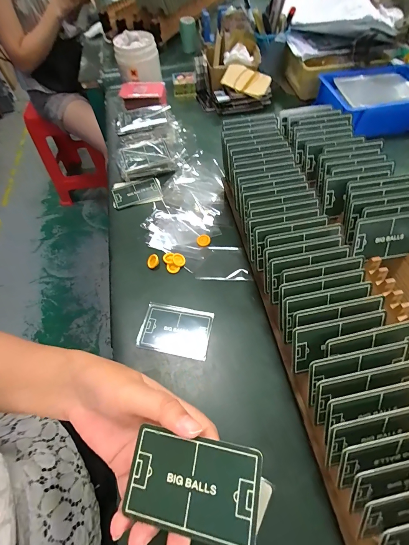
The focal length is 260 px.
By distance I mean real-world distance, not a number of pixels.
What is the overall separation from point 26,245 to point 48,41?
942 millimetres

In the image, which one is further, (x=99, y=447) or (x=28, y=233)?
(x=28, y=233)

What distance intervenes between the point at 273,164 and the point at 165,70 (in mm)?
577

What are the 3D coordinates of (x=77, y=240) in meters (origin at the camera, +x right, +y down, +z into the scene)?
(-0.661, -0.165, 1.355)

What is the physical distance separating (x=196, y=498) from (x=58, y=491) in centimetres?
25.3

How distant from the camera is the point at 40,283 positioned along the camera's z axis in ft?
4.123

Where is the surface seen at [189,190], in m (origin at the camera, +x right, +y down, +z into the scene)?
(-0.026, -0.144, 0.453)

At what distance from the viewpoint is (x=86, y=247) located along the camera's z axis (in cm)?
131.0

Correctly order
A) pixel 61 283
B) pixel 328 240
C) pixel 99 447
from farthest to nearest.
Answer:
pixel 61 283 > pixel 328 240 > pixel 99 447

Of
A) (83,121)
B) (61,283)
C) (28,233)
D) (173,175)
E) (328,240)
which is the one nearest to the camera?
(328,240)

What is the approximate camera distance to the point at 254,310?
1.135ft

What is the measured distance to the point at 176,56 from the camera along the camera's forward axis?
2.331ft

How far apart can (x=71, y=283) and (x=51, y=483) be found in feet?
3.450

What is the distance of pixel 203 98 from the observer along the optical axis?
2.109 ft

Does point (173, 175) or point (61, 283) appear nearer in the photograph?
point (173, 175)

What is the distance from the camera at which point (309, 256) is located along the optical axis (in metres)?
0.256

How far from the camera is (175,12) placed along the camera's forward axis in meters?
0.711

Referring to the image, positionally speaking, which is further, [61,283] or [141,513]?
[61,283]

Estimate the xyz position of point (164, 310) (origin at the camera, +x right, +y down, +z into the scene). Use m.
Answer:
(-0.054, 0.050, 0.347)

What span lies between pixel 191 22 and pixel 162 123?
37.8 cm

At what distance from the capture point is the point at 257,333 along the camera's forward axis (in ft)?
1.098

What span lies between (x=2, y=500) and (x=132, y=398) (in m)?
0.140

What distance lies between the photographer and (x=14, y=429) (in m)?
0.343
